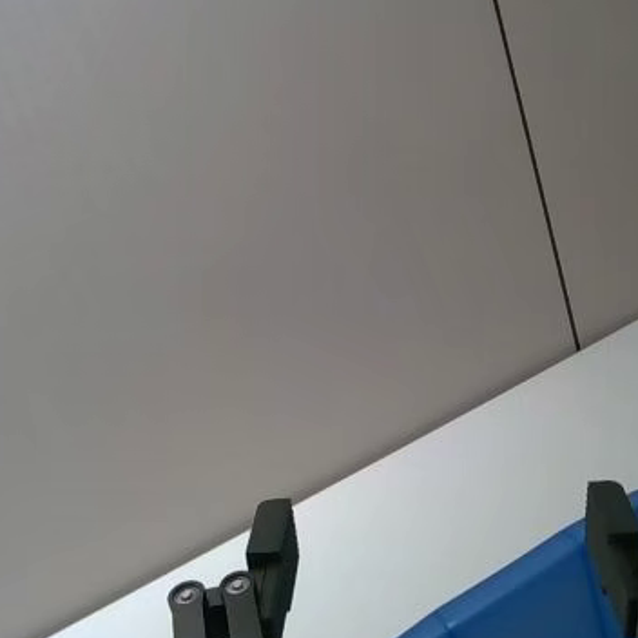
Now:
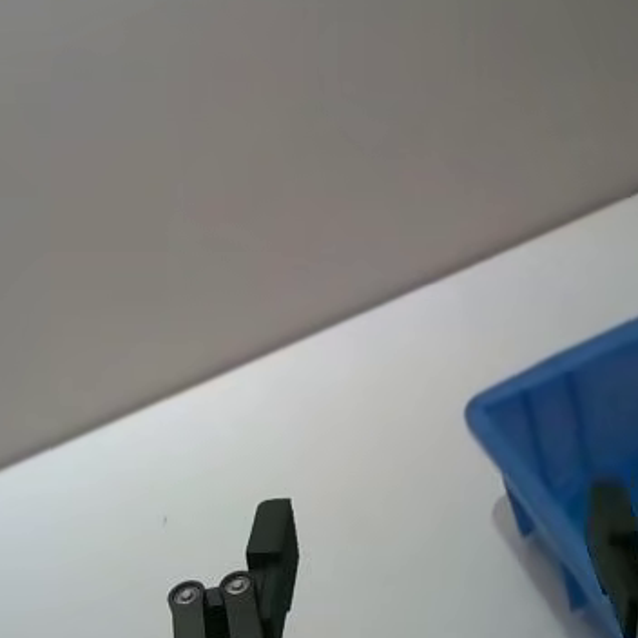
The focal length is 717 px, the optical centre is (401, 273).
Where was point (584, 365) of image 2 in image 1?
[464, 628]
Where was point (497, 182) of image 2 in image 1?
[388, 380]
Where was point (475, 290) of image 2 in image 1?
[370, 499]
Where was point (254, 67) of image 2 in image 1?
[129, 290]
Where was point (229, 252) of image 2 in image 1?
[104, 481]
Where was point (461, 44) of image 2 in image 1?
[342, 252]
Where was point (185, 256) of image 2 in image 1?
[55, 490]
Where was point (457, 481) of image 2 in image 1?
out of view
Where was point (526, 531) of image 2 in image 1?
out of view
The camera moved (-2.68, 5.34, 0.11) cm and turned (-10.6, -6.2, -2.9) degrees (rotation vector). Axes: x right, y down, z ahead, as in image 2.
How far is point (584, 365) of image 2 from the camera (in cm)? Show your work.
Match in image 1: (464, 628)
Lens distortion: small
Without the rotation = (464, 628) rotated by (10.6, 6.2, 2.9) degrees = (522, 483)
Disparity in y = 483 - 365 = 118 px
Pixels from centre = 483 - 273 = 210 px
Depth = (focal length * move down - pixels from centre * move ahead) / disparity = (717 * 5.34 - 210 * 0.11) / 118 = (3828.78 - 23.1) / 118 = 3805.68 / 118 = 32.3 cm
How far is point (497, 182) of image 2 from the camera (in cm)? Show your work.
Match in image 1: (388, 380)
Lens distortion: small
Without the rotation = (388, 380) rotated by (10.6, 6.2, 2.9) degrees = (464, 248)
Disparity in y = 248 - 182 = 66 px
Pixels from centre = 248 - 273 = -25 px
Depth = (focal length * move down - pixels from centre * move ahead) / disparity = (717 * 5.34 - (-25) * 0.11) / 66 = (3828.78 - (-2.75)) / 66 = 3831.53 / 66 = 58.1 cm
